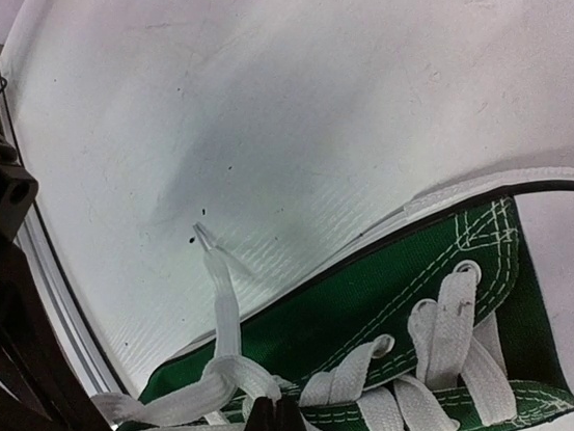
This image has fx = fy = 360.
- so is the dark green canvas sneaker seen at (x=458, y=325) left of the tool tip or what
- no
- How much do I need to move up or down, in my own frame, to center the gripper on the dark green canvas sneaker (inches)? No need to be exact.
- 1 inch up
